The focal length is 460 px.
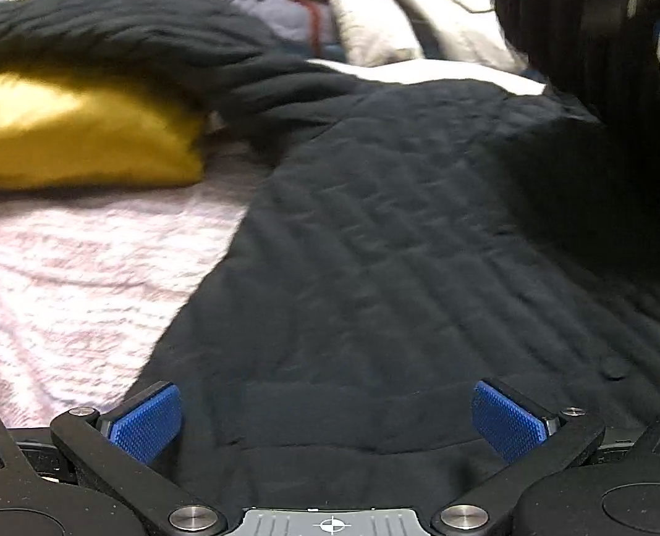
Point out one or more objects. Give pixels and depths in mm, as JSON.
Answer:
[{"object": "black quilted jacket", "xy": [434, 236], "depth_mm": 261}]

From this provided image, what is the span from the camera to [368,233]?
258 millimetres

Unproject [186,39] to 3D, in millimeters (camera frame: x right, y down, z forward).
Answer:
(-100, -160, 283)

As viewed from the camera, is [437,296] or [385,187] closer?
[437,296]

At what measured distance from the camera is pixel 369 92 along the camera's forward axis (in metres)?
0.343

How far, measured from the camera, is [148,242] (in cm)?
29.2

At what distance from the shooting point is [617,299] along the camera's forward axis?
0.231 metres

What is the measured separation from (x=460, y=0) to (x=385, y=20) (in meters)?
0.152

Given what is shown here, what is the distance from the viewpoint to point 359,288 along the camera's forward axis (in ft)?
0.752

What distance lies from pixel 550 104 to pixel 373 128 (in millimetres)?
171

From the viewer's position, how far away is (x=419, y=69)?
582mm

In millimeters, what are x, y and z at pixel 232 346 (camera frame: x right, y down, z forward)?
(-42, 34, 193)

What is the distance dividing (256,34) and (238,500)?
337 mm

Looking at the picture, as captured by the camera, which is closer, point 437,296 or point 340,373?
point 340,373

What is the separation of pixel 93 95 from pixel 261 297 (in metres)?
0.220

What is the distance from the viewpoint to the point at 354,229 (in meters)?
0.259

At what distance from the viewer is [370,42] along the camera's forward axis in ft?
2.607

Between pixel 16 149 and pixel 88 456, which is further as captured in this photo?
pixel 16 149
